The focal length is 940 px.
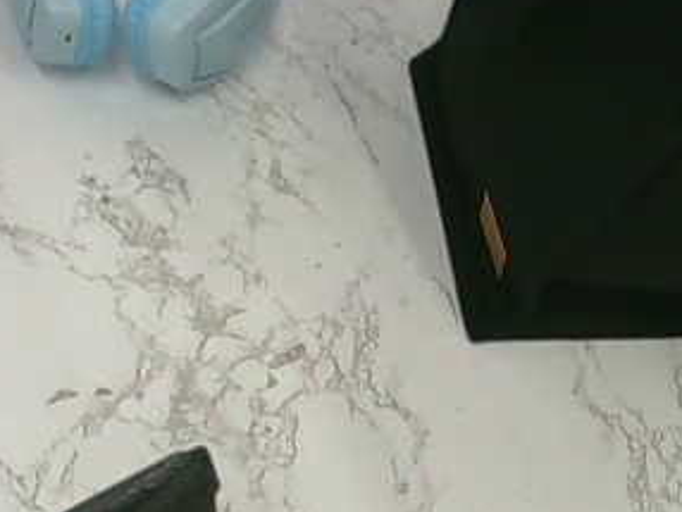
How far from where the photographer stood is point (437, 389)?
575 mm

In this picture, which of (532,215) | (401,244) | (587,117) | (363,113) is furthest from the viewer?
(363,113)

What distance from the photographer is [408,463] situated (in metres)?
0.54

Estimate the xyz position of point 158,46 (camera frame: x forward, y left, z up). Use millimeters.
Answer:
(617, 110, 128)

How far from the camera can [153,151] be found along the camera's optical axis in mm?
645

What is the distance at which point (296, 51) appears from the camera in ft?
2.40

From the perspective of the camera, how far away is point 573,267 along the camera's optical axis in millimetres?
537

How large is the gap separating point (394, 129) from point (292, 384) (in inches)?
9.13

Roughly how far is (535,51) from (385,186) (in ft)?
0.55

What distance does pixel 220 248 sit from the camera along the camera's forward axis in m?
0.61

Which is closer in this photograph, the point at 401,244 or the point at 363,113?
the point at 401,244

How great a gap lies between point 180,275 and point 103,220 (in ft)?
0.20

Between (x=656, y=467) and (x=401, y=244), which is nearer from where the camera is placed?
(x=656, y=467)

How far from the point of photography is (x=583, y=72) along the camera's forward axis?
1.631ft

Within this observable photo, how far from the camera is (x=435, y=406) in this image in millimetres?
567

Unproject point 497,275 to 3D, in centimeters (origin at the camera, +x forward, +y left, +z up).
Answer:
(62.1, -10.5, -1.3)

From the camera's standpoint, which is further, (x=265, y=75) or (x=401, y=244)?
(x=265, y=75)

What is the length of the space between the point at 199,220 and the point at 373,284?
11.7 centimetres

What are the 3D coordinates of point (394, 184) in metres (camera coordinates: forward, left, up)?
(0.669, -0.039, 0.050)

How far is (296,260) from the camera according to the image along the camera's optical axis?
0.61m

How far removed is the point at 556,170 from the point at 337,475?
213 millimetres

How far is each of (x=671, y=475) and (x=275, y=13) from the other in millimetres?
421

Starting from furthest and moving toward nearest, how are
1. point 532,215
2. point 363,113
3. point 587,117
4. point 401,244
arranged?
point 363,113 → point 401,244 → point 532,215 → point 587,117
